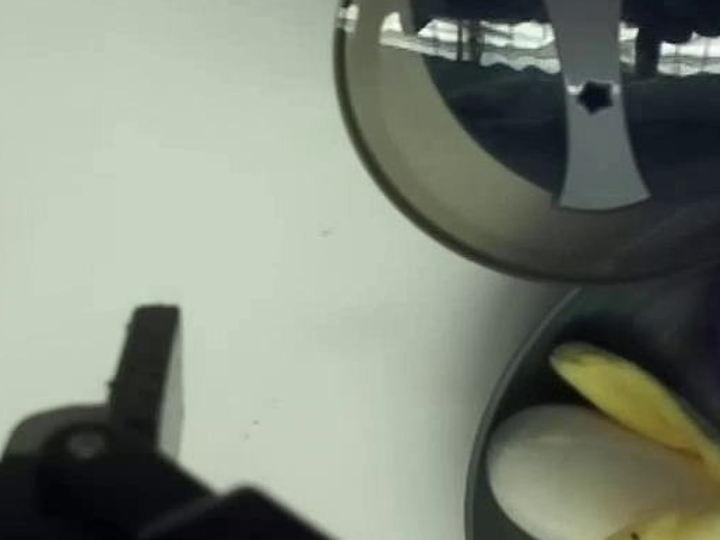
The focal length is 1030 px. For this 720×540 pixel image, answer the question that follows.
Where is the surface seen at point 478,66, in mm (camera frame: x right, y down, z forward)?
(26, -45, 225)

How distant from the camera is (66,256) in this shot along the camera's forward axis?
0.35m

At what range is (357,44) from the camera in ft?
0.76

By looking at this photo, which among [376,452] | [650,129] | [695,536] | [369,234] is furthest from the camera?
[376,452]

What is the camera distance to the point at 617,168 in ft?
0.76

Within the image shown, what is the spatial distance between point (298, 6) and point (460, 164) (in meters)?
0.10

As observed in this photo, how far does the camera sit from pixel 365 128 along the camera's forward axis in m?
0.24

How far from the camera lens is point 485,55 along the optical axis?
22.4 cm

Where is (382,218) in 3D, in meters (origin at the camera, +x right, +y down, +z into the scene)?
(0.007, -0.017, 0.339)

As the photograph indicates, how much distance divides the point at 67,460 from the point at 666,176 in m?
0.16

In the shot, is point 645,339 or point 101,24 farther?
point 645,339

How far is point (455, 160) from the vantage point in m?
0.24

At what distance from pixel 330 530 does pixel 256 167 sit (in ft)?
0.48

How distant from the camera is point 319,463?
14.96 inches

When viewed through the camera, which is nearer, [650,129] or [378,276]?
[650,129]

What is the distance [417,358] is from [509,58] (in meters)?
0.16

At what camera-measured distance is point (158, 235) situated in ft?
1.13

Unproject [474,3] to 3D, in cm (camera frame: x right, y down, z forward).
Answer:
(2.4, -5.7, 21.9)

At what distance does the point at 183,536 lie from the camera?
0.305ft

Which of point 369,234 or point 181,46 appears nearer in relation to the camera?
point 181,46

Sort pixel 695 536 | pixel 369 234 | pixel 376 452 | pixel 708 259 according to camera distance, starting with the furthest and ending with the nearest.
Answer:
pixel 376 452 → pixel 369 234 → pixel 695 536 → pixel 708 259

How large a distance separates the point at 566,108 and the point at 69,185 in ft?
0.60
